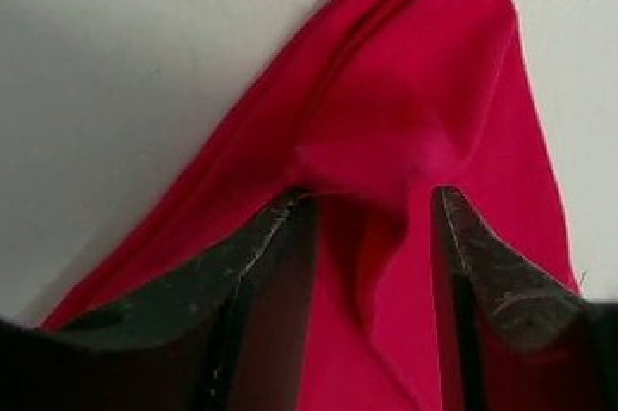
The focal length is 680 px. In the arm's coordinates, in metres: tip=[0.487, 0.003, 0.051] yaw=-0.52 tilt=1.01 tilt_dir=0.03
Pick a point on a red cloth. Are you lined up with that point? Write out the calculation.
Red cloth: pixel (396, 98)
Spot straight below the gripper: (307, 173)
Error right in the image ≈ 0.030 m
Error up in the image ≈ 0.010 m
Image right, in the arm's axes = (cos(yaw), sin(yaw)) = (cos(-0.52), sin(-0.52)) = (0.868, -0.497)
Image up, in the arm's axes = (-sin(yaw), cos(yaw)) = (0.497, 0.868)
Move = error right * image right + error up * image up = 0.030 * (0.868, -0.497) + 0.010 * (0.497, 0.868) = (0.031, -0.006) m
Target = tip + move = (0.487, 0.003) + (0.031, -0.006) = (0.518, -0.003) m
Length of the move = sqrt(0.031^2 + (-0.006)^2) = 0.032 m
Lined up (within 0.02 m)? 0.032 >= 0.02, so no
